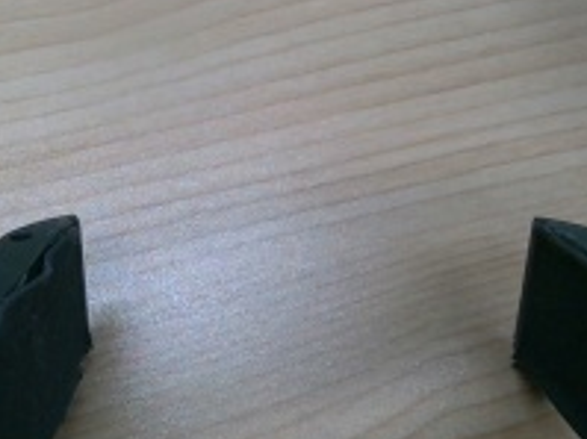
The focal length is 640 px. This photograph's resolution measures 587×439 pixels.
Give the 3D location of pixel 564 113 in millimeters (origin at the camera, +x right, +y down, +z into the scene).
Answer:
(54, -21, 134)

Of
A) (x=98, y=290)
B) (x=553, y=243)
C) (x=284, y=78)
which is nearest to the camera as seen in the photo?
(x=553, y=243)

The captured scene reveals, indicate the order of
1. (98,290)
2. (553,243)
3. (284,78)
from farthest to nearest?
(284,78) → (98,290) → (553,243)

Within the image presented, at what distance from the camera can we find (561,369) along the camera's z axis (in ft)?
0.276

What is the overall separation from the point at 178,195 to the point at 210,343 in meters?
0.029

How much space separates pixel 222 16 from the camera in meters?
0.141

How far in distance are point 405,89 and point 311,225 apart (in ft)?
0.125

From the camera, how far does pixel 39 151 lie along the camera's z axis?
120 millimetres

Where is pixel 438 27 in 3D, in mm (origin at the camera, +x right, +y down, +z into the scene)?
(31, -42, 143)

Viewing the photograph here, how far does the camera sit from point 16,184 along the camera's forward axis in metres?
0.115

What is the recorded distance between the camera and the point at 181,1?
142 millimetres

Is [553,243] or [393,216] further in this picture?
[393,216]

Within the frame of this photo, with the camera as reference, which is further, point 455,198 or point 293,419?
point 455,198

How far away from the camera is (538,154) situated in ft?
0.420

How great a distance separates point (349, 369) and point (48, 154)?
0.225 ft

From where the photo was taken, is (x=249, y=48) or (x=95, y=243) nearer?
(x=95, y=243)

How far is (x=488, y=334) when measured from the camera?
10.9 cm

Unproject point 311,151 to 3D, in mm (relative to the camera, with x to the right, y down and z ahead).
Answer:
(3, -13, 124)

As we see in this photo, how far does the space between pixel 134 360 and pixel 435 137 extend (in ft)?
0.234

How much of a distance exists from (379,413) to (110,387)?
1.66 inches

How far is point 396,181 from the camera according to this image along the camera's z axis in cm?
12.3

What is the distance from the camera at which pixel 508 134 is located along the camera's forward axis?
0.130 meters

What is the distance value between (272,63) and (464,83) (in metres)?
0.040
